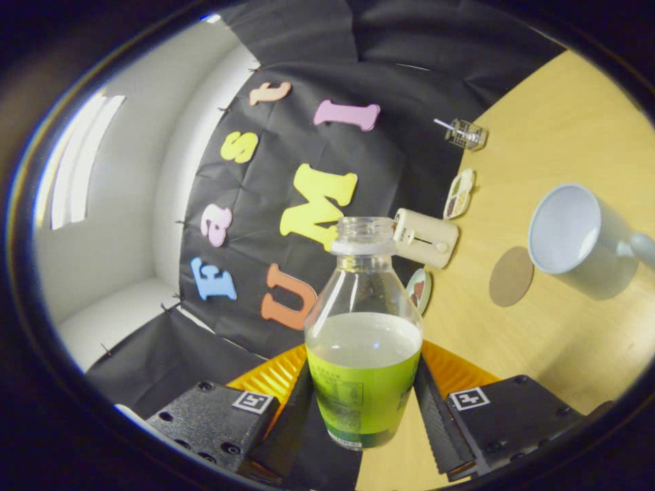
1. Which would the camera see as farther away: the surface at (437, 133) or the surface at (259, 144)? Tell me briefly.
The surface at (259, 144), I'd say.
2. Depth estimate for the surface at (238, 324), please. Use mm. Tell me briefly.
Maybe 1072 mm.
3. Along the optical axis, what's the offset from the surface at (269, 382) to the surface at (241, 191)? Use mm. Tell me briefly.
858 mm behind.
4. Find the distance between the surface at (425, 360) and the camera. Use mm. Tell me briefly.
The depth is 94 mm.
